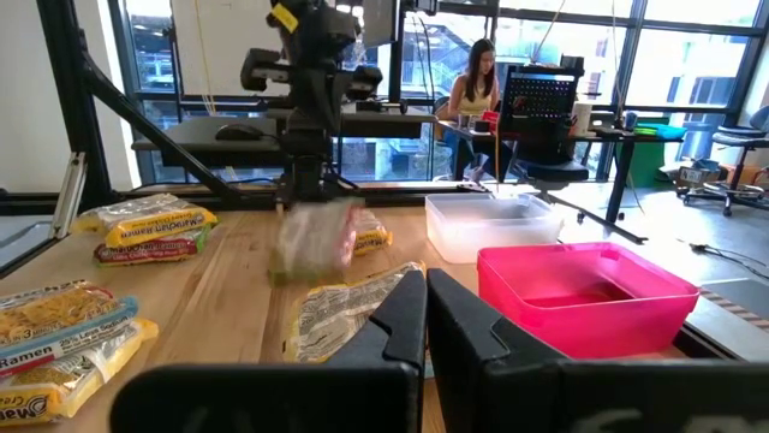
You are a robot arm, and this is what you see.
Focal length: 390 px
How should I move — left/right, up/down — so the gripper aims at the packet at (43, 395)? Tell me briefly.
9.8in left and 5.9in down.
Forward distance along the tool axis, fingertips to the packet at (43, 395)? Tell me briefly.
4.3in forward.
